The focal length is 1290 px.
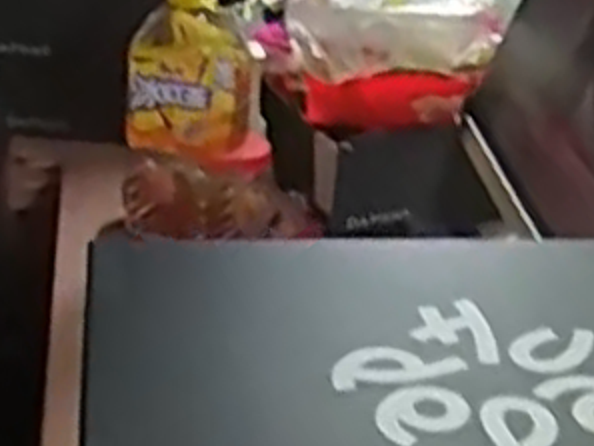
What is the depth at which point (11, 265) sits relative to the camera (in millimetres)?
1613

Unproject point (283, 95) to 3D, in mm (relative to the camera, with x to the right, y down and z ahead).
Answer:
(-16, -141, 1418)

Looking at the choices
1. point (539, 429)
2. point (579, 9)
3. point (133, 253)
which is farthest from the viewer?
point (579, 9)

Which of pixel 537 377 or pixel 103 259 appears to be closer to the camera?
pixel 537 377

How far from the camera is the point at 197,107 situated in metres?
1.158

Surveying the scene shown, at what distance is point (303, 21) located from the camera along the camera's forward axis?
1.450m

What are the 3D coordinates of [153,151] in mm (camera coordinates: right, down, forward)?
(-134, -67, 1199)

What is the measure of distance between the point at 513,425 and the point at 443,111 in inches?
35.26

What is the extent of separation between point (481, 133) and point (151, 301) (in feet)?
2.678

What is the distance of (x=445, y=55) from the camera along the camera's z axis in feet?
4.993

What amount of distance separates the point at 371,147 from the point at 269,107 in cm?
14.2

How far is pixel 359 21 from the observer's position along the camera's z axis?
1461 mm

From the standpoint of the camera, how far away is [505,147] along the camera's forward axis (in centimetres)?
128.3

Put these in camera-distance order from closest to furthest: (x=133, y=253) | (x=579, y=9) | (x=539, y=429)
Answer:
(x=539, y=429) → (x=133, y=253) → (x=579, y=9)

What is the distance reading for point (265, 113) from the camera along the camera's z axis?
1.426 metres

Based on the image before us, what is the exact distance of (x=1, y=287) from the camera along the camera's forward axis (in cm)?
161.8

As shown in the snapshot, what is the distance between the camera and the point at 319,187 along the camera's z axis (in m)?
1.380

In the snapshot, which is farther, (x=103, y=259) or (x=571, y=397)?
(x=103, y=259)

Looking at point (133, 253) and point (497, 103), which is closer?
point (133, 253)

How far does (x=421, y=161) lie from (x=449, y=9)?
0.203 m

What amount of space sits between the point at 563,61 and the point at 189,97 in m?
0.356

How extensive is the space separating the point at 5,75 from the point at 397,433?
158.1 centimetres

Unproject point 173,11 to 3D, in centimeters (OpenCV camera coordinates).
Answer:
(-11.2, -19.0, 115.6)
